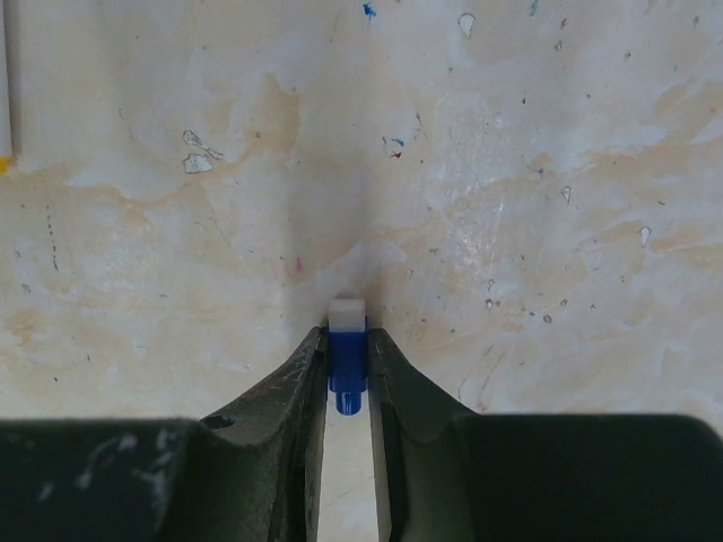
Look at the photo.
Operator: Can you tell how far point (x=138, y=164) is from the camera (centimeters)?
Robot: 12.9 cm.
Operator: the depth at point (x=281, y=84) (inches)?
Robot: 4.8 in.
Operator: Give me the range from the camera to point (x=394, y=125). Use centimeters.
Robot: 12.5 cm.
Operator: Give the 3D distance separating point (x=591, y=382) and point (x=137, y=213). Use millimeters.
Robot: 164 mm.
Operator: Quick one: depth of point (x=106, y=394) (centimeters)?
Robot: 16.0 cm.
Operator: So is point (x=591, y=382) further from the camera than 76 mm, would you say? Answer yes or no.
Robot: Yes.
